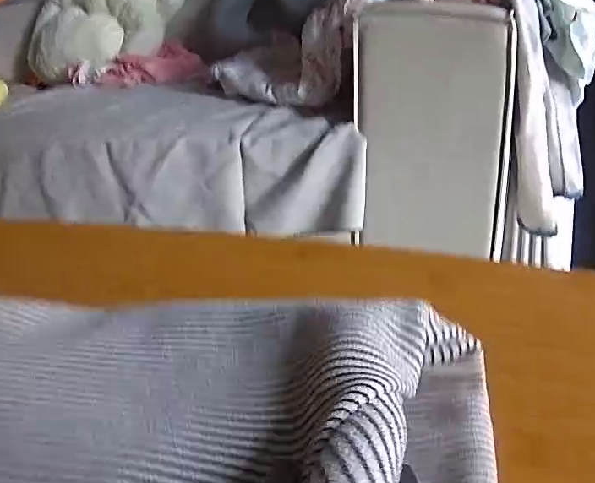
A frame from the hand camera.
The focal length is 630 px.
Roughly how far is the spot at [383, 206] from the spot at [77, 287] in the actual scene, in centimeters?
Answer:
That's roughly 72.4 cm.
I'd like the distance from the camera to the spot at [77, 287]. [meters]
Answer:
0.341 m or so.
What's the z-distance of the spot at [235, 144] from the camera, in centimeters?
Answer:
105.1 cm.
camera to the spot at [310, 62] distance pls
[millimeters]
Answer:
It's roughly 1063 mm from the lens.
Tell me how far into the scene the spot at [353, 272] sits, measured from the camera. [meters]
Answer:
I'd say 0.344 m.
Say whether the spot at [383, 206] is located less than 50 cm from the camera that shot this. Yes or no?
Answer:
no
